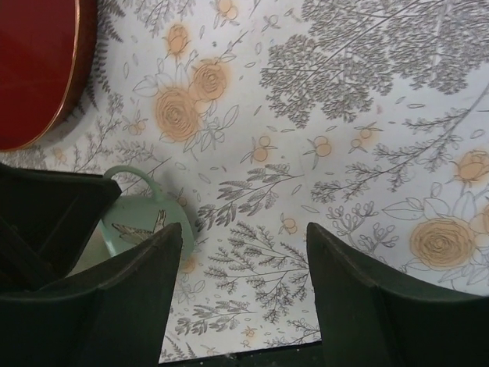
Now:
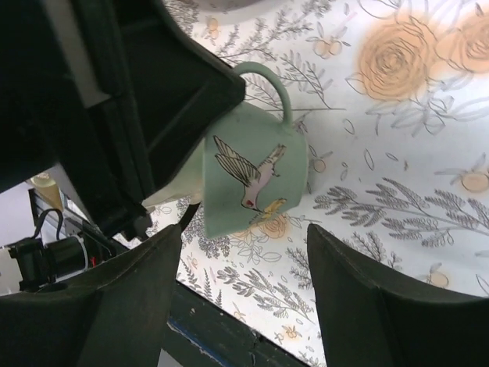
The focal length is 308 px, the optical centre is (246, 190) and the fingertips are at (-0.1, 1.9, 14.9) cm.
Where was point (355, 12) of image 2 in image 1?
[138, 100]
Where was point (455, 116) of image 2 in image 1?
[225, 126]
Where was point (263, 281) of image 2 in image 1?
[207, 309]
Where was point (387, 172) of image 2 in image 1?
[218, 179]
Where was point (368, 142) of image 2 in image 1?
[196, 168]
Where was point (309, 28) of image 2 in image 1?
[119, 122]
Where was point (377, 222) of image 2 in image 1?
[236, 213]
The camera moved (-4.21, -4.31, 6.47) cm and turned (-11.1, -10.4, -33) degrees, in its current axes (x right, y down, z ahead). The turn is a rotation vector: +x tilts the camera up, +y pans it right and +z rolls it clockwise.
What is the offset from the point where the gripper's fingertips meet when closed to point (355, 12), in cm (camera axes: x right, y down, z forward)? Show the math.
Same point in image 1: (138, 100)
Lens distortion: small
Corrected for the turn = (138, 100) rotated by (11.1, 10.4, 33) degrees = (275, 5)
Shift in x = 275 - 355 = -80 px
Pixels from centre = 275 - 246 = 29 px
Depth = (focal length * move right - pixels from centre * move ahead) / shift = (308 * (-4.21) - 29 * 6.47) / (-80) = (-1296.68 - 187.63) / (-80) = -1484.31 / (-80) = 18.6 cm
Right of the camera ≈ 6.7 cm
Down from the camera ≈ -10.9 cm
Offset = (right, down, depth) - fingertips = (6.7, -10.9, 18.6) - (-0.1, 1.9, 14.9) = (6.8, -12.8, 3.7) cm
Would the fingertips close on that exact spot? no
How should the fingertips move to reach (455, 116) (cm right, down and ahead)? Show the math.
Same point in image 1: (225, 126)
Lens distortion: small
Corrected for the turn = (225, 126) rotated by (11.1, 10.4, 33) degrees = (338, 77)
Shift in x = 338 - 455 = -117 px
Pixels from centre = 338 - 246 = 92 px
Depth = (focal length * move right - pixels from centre * move ahead) / shift = (308 * (-4.21) - 92 * 6.47) / (-117) = (-1296.68 - 595.24) / (-117) = -1891.92 / (-117) = 16.2 cm
Right of the camera ≈ 11.2 cm
Down from the camera ≈ -3.9 cm
Offset = (right, down, depth) - fingertips = (11.2, -3.9, 16.2) - (-0.1, 1.9, 14.9) = (11.3, -5.8, 1.3) cm
Would the fingertips close on that exact spot? no
